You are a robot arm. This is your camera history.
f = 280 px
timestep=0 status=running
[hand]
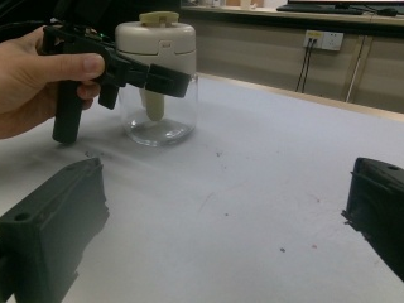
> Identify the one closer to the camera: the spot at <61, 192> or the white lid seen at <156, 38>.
the spot at <61, 192>
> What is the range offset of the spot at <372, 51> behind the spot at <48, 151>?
about 99.2 cm
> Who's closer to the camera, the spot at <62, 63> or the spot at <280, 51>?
the spot at <62, 63>
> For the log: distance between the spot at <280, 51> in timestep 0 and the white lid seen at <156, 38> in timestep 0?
about 138.5 cm
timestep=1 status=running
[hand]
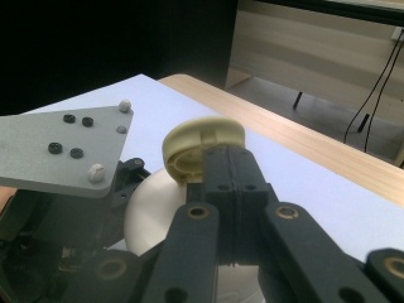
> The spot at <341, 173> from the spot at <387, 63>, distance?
about 107.8 cm
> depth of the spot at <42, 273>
about 10.7 cm
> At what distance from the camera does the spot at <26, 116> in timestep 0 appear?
about 23.6 cm
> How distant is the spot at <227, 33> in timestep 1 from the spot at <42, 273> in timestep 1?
about 137.9 cm
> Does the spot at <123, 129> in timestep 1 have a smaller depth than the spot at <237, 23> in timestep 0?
yes
